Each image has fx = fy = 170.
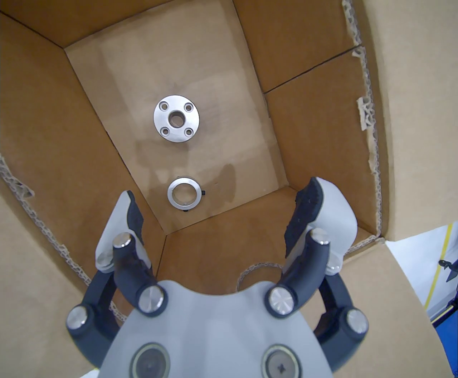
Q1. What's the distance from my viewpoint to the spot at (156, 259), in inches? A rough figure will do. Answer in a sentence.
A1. The scene depth at the spot at (156, 259) is 9 inches.

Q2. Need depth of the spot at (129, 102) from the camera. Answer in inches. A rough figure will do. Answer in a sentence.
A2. In camera coordinates, the spot at (129, 102) has a depth of 8 inches.

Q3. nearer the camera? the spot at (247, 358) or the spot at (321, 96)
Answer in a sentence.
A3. Between the spot at (321, 96) and the spot at (247, 358), the nearer to the camera turns out to be the spot at (247, 358).

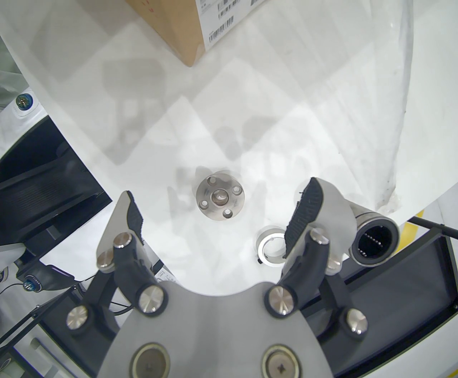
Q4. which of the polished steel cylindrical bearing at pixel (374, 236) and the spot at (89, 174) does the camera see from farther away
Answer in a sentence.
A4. Comparing how far the polished steel cylindrical bearing at pixel (374, 236) and the spot at (89, 174) are from the camera, the farther is the spot at (89, 174).

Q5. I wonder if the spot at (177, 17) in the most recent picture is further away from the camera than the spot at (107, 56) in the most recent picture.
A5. No.

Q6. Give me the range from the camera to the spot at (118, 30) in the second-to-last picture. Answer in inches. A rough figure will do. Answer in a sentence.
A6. The range from the camera to the spot at (118, 30) in the second-to-last picture is 7 inches.

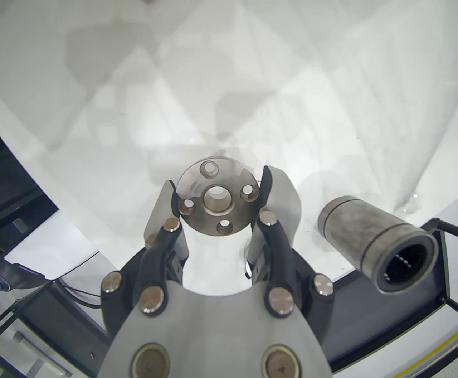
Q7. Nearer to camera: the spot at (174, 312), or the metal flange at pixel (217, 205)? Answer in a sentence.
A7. Depth-wise, of the spot at (174, 312) and the metal flange at pixel (217, 205), the nearer is the spot at (174, 312).

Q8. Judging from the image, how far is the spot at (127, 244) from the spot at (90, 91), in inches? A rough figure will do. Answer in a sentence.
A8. The spot at (127, 244) and the spot at (90, 91) are 6 inches apart.

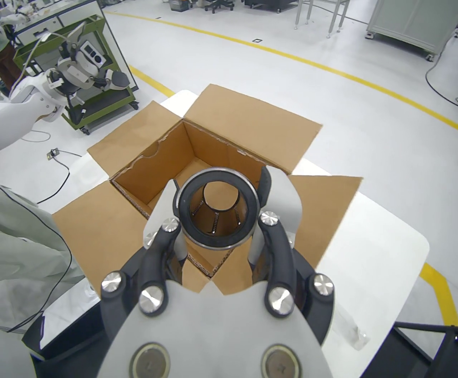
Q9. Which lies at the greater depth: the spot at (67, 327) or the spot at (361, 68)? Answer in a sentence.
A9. Between the spot at (67, 327) and the spot at (361, 68), the greater distance from the camera belongs to the spot at (361, 68).

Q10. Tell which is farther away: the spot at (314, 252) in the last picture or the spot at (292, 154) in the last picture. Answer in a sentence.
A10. Comparing the spot at (314, 252) in the last picture with the spot at (292, 154) in the last picture, the object at greater depth is the spot at (292, 154) in the last picture.

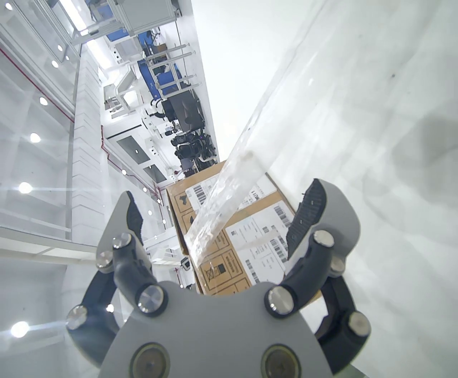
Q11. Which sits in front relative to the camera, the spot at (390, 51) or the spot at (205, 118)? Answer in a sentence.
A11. Of the two, the spot at (390, 51) and the spot at (205, 118), the one nearest the camera is the spot at (390, 51).

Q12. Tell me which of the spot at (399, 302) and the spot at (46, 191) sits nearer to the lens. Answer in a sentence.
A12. Of the spot at (399, 302) and the spot at (46, 191), the camera is closer to the spot at (399, 302).

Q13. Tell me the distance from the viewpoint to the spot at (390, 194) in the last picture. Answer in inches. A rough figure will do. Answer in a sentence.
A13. The camera sees the spot at (390, 194) in the last picture at a depth of 4 inches.

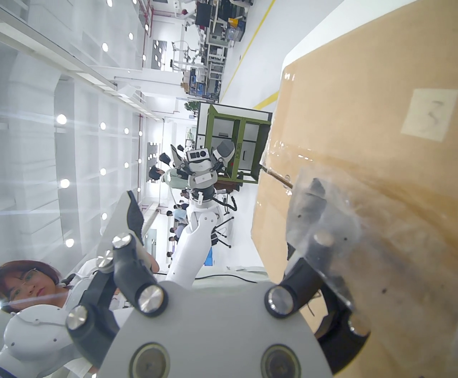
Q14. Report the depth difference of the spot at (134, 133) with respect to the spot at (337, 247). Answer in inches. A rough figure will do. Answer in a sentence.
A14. The depth gap between the spot at (337, 247) and the farther spot at (134, 133) is 242 inches.

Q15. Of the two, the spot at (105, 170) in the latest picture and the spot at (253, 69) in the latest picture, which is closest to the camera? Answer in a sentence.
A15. Comparing how far the spot at (105, 170) in the latest picture and the spot at (253, 69) in the latest picture are from the camera, the nearer is the spot at (253, 69) in the latest picture.

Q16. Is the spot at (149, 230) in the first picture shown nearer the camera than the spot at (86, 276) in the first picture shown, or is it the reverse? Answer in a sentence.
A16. Between the spot at (149, 230) in the first picture shown and the spot at (86, 276) in the first picture shown, the lens is nearest to the spot at (86, 276) in the first picture shown.

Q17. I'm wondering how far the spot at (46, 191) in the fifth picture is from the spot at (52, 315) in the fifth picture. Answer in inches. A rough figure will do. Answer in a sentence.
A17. The spot at (52, 315) in the fifth picture and the spot at (46, 191) in the fifth picture are 95 inches apart.

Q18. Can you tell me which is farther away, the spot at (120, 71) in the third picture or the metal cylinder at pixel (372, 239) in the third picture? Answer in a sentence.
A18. Given the spot at (120, 71) in the third picture and the metal cylinder at pixel (372, 239) in the third picture, the farther one from the lens is the spot at (120, 71) in the third picture.

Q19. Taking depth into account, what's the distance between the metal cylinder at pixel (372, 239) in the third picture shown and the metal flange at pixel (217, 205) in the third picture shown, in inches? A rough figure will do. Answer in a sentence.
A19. Measured point to point, the metal cylinder at pixel (372, 239) in the third picture shown and the metal flange at pixel (217, 205) in the third picture shown are 4 inches apart.

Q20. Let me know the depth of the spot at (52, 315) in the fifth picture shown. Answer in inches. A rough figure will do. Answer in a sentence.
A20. The camera is separated from the spot at (52, 315) in the fifth picture shown by 109 inches.

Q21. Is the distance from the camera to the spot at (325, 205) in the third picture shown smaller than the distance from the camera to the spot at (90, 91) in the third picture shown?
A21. No.

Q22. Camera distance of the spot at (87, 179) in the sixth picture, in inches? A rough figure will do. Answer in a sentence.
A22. The distance from the camera to the spot at (87, 179) in the sixth picture is 170 inches.

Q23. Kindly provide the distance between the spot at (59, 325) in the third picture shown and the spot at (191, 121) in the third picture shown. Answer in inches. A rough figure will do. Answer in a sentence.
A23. The spot at (59, 325) in the third picture shown and the spot at (191, 121) in the third picture shown are 59 inches apart.

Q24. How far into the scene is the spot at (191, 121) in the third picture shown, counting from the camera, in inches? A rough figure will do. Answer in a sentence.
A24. The camera is separated from the spot at (191, 121) in the third picture shown by 6 inches.

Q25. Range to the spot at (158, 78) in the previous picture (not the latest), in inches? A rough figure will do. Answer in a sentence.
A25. The spot at (158, 78) in the previous picture (not the latest) sits 114 inches from the camera.

